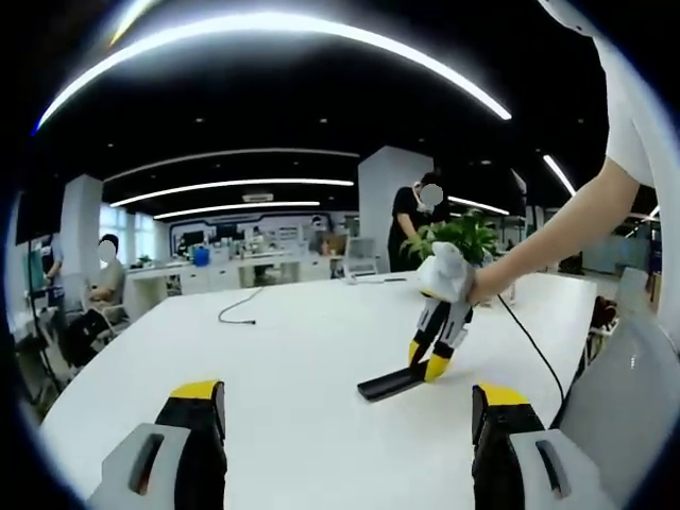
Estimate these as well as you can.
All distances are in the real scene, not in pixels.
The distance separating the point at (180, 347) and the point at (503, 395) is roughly 23.1 in.
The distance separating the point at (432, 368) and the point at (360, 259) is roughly 101.9 in.
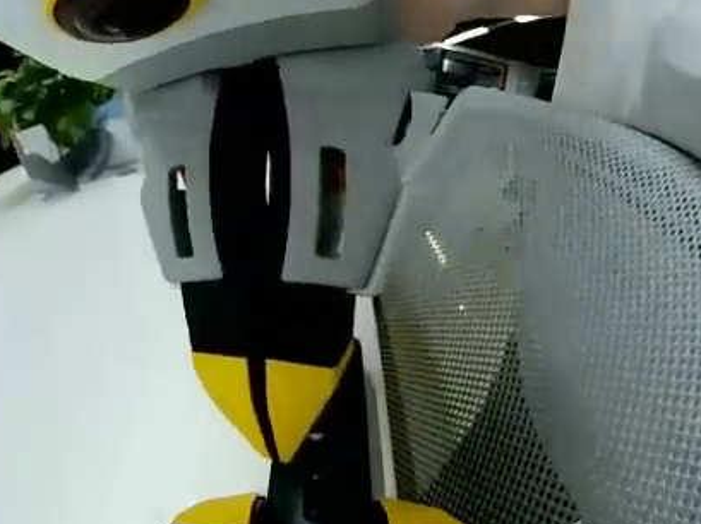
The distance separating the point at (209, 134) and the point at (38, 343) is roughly 7.9 in.
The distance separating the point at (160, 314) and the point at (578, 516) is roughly 10.1 in.
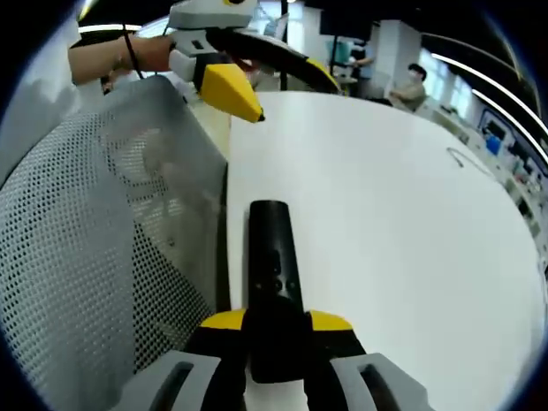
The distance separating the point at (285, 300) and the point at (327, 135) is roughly 12.1 in.
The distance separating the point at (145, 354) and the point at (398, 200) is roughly 12.3 in.
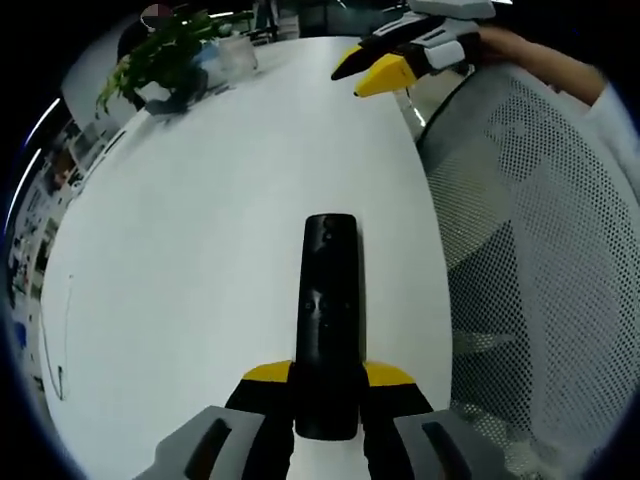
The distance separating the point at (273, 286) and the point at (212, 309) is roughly 2.1 in.
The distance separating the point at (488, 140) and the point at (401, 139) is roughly 4.1 in.
